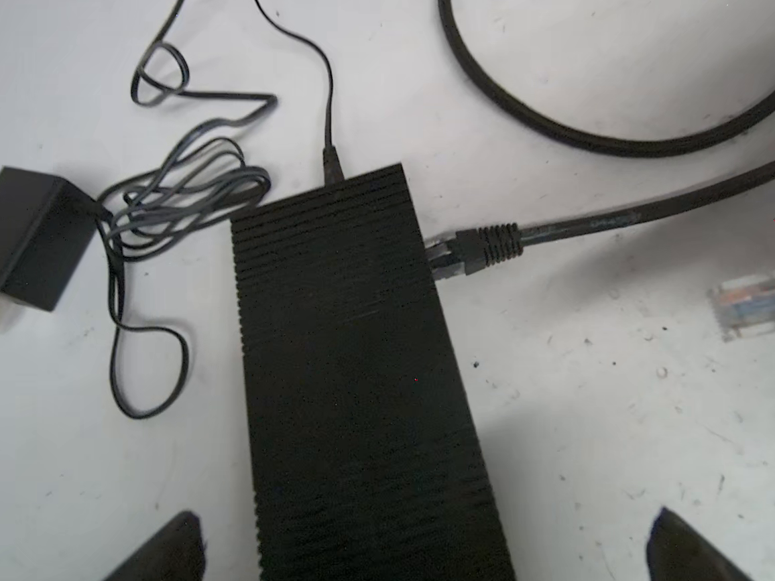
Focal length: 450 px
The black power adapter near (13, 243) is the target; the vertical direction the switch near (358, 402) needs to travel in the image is up.
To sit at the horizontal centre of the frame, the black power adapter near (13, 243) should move right.
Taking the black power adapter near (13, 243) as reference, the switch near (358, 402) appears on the right side in the photo.
